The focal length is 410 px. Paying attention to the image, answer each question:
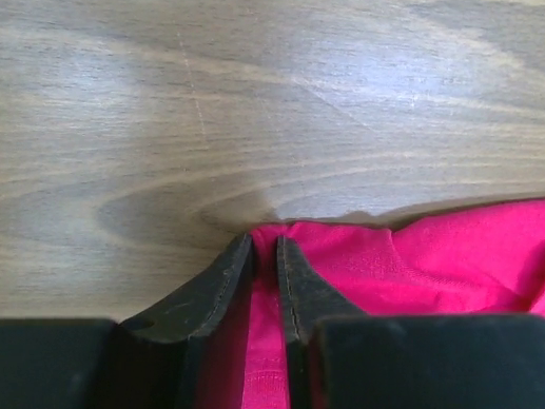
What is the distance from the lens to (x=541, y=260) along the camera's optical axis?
0.567 feet

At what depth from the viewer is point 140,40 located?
0.404 ft

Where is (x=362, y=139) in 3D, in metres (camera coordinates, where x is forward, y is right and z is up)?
(0.148, 0.032, 0.023)

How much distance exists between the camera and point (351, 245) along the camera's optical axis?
0.505 feet

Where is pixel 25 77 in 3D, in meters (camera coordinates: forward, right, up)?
(0.120, -0.072, 0.037)

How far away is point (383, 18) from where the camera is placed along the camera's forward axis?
0.136 meters

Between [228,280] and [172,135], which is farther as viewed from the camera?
[172,135]

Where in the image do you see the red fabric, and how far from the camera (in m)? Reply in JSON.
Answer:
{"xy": [447, 261], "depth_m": 0.163}

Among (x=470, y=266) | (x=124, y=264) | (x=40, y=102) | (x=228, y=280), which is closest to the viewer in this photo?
(x=228, y=280)

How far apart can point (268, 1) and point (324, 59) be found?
26 mm

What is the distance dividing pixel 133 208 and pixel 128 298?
3.4 centimetres

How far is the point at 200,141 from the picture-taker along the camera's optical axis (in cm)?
13.6

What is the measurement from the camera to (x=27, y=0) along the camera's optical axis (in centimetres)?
11.4

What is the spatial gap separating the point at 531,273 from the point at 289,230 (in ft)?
0.359

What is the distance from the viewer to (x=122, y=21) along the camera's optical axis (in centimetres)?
12.1

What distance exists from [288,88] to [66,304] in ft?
0.349

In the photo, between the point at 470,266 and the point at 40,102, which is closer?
the point at 40,102

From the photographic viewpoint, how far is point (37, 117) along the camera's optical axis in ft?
0.407
